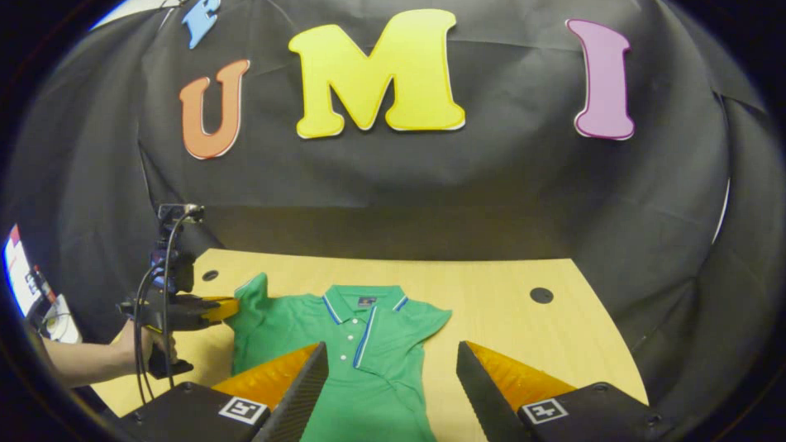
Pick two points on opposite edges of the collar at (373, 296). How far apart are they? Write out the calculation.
Actual size ≈ 15.9 cm
Edge pixels: (326, 307), (402, 290)
Size in pixels = √((402 − 326)² + (307 − 290)²) = 78 px
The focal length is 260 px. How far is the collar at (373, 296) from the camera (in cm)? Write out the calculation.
Distance from the camera = focal length × actual size ÷ size in pixels = 260 × 15.9 ÷ 78 = 53.0 cm
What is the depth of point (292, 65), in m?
0.434
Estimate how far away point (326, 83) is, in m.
0.444
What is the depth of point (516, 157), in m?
0.443
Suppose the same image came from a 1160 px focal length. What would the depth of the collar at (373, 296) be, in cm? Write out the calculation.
Distance from the camera = focal length × actual size ÷ size in pixels = 1160 × 15.9 ÷ 78 = 236.5 cm
